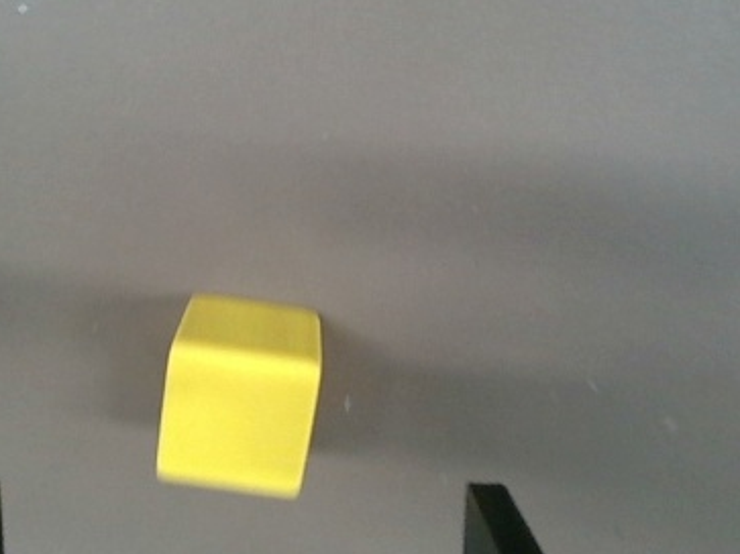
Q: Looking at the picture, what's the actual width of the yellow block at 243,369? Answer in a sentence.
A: A grasp on the yellow block at 243,369 requires a jaw opening of about 4.9 cm.
